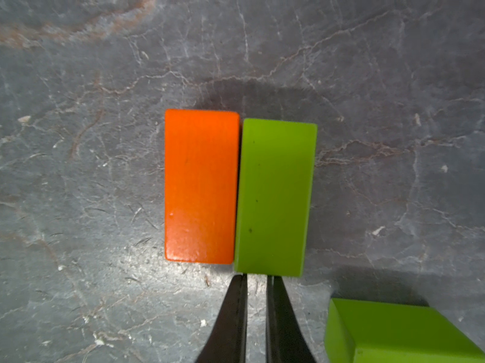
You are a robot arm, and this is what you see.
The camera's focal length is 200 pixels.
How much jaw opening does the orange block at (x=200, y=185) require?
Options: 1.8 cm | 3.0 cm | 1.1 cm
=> 3.0 cm
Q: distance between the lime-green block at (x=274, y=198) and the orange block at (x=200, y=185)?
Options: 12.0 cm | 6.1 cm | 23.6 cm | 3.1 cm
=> 3.1 cm
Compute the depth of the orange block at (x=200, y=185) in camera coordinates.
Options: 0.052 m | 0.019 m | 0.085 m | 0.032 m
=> 0.085 m
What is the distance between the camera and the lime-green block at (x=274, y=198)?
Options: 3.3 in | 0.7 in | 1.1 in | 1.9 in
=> 3.3 in
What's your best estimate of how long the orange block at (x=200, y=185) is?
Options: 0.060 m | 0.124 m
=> 0.060 m
